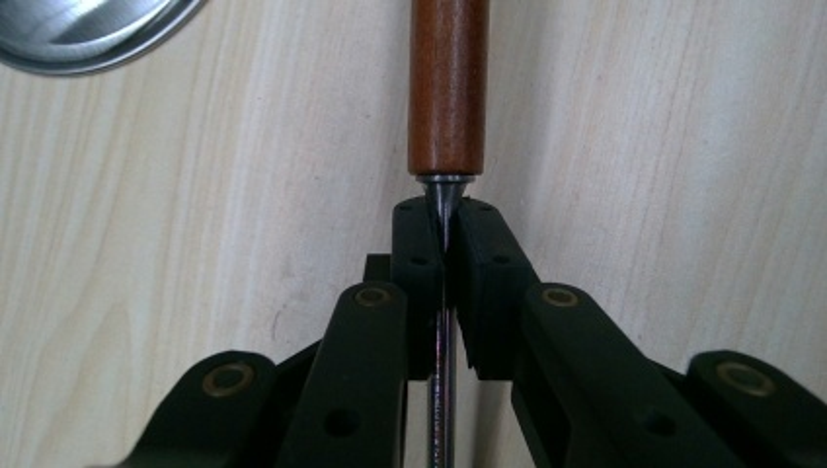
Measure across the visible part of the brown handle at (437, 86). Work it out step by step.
Real size ≈ 1.6 cm
Opposite edges: (410, 86), (484, 88)
Size in pixels = sqrt((484 - 410)^2 + (88 - 86)^2) = 74 px
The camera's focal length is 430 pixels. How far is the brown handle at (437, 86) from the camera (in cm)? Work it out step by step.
Depth = focal length * real size / size in pixels = 430 * 1.6 / 74 = 9.3 cm
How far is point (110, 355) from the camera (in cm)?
14.9
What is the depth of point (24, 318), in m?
0.156
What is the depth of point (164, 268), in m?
0.146
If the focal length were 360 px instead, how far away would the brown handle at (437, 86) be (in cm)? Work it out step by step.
Depth = focal length * real size / size in pixels = 360 * 1.6 / 74 = 7.8 cm
